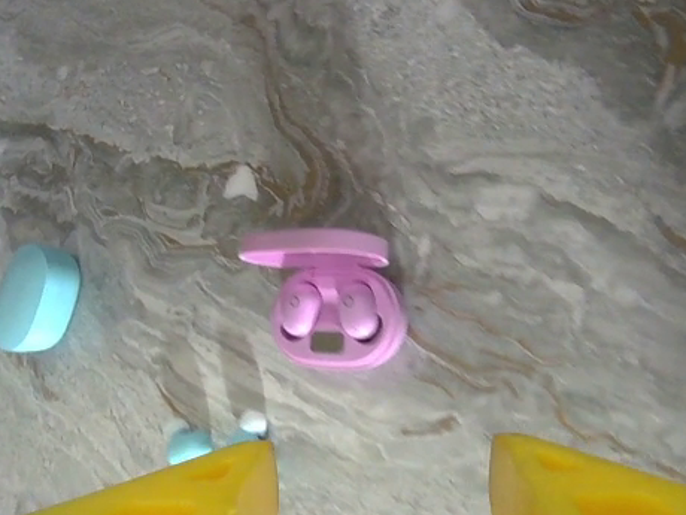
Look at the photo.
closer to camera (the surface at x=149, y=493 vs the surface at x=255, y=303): the surface at x=149, y=493
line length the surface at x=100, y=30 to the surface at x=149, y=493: 36.7 cm
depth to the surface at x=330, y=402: 25.0 cm
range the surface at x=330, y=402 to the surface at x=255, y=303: 6.0 cm
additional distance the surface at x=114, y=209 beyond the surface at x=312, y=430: 8.6 cm
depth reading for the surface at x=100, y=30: 37.2 cm
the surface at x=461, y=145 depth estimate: 23.9 cm
